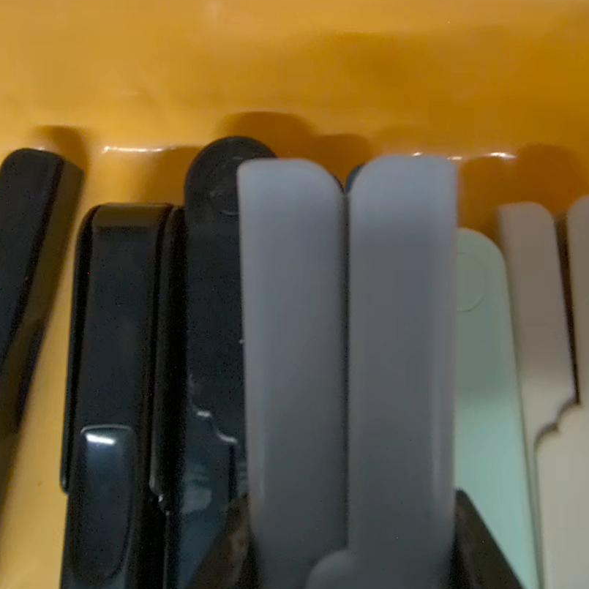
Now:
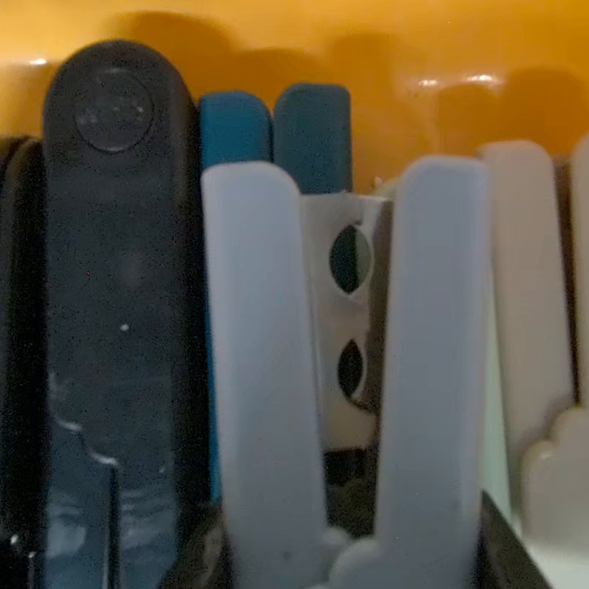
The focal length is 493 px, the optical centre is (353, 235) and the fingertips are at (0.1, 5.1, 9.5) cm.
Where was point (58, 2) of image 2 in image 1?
[187, 107]
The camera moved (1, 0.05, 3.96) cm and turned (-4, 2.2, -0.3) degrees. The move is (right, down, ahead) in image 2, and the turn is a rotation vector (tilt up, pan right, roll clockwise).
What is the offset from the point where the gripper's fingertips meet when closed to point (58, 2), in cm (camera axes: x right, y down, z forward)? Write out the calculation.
In image 1: (187, 107)
Lens distortion: small
With the camera's turn undone = (187, 107) rotated by (4, -2.2, 0.3) degrees = (163, 66)
Shift in x = 163 - 58 = 105 px
Pixels from centre = 163 - 353 = -190 px
Depth = (focal length * move right - pixels from centre * move ahead) / shift = (493 * 1 - (-190) * 3.96) / 105 = (493 - (-752.4)) / 105 = 1245.4 / 105 = 11.9 cm
Right of the camera: about -7.2 cm
Down from the camera: about -5.2 cm
From the fingertips = (right, down, depth) - fingertips = (-7.2, -5.2, 11.9) - (0.1, 5.1, 9.5) = (-7.3, -10.3, 2.4) cm
If I closed now, would that point be between the fingertips? no
